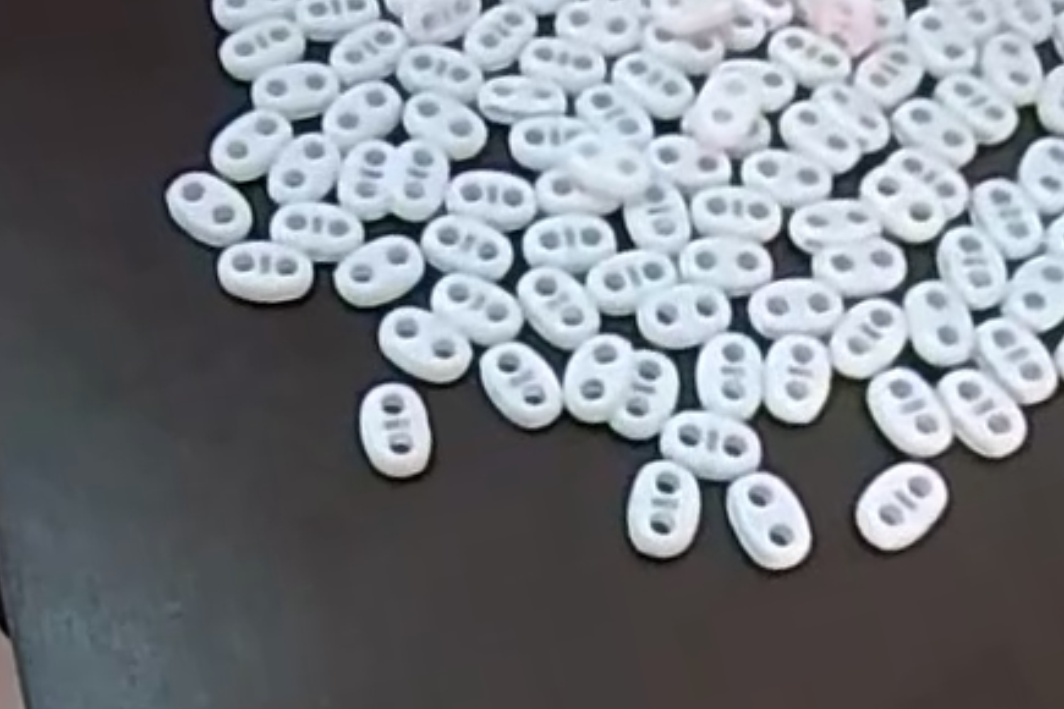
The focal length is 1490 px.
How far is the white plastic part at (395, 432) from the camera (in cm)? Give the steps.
Opposite edges: (395, 381), (395, 481)
True size ≈ 2.3 cm
Size in the image = 481 − 381 = 100 px
Depth = focal length × true size / size in the image = 1490 × 2.3 / 100 = 34.3 cm
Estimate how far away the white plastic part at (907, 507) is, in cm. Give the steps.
Opposite edges: (854, 508), (947, 507)
True size ≈ 2.1 cm
Size in the image = √((947 − 854)² + (508 − 507)²) = 93 px
Depth = focal length × true size / size in the image = 1490 × 2.1 / 93 = 33.6 cm
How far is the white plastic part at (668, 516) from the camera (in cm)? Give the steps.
Opposite edges: (663, 459), (663, 561)
True size ≈ 2.3 cm
Size in the image = 561 − 459 = 102 px
Depth = focal length × true size / size in the image = 1490 × 2.3 / 102 = 33.6 cm
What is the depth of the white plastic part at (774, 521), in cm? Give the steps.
Opposite edges: (750, 473), (791, 570)
True size ≈ 2.3 cm
Size in the image = √((791 − 750)² + (570 − 473)²) = 105 px
Depth = focal length × true size / size in the image = 1490 × 2.3 / 105 = 32.6 cm
